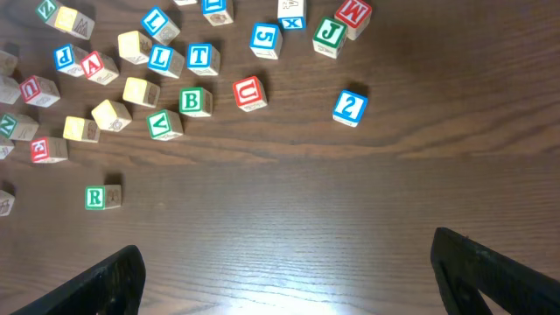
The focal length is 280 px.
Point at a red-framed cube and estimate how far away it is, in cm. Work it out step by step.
Position in the image: (248, 87)
Opposite edges: (235, 99), (263, 89)
Span in pixels = √((263 − 235)² + (99 − 89)²) = 30 px
Actual span ≈ 3.5 cm
Depth = focal length × actual span / span in pixels = 280 × 3.5 / 30 = 32.7 cm
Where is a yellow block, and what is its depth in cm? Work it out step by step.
Position in the image: (136, 84)
Opposite edges: (132, 101), (137, 79)
Span in pixels = √((137 − 132)² + (101 − 79)²) = 23 px
Actual span ≈ 2.9 cm
Depth = focal length × actual span / span in pixels = 280 × 2.9 / 23 = 35.3 cm
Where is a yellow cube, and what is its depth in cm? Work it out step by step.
Position in the image: (111, 116)
Opposite edges: (102, 102), (120, 130)
Span in pixels = √((120 − 102)² + (130 − 102)²) = 33 px
Actual span ≈ 4.2 cm
Depth = focal length × actual span / span in pixels = 280 × 4.2 / 33 = 35.6 cm
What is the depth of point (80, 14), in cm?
38.9
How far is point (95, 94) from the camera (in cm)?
40.8
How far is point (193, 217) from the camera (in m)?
0.37
